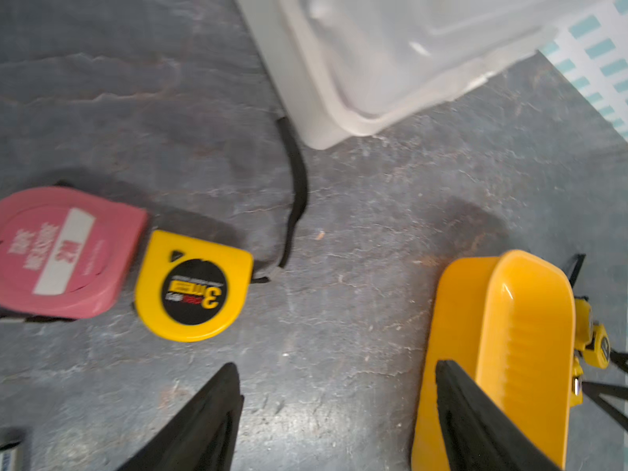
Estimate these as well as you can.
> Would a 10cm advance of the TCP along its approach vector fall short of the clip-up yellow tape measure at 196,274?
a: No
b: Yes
a
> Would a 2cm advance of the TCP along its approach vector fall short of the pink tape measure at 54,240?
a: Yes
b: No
a
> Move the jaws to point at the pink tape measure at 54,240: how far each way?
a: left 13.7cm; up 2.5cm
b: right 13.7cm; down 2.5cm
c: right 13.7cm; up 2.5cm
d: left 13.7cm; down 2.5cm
a
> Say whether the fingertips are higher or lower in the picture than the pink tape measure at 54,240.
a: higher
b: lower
b
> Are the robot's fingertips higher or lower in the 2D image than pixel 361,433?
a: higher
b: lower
a
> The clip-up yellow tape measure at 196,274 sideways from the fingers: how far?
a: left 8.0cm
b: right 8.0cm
a
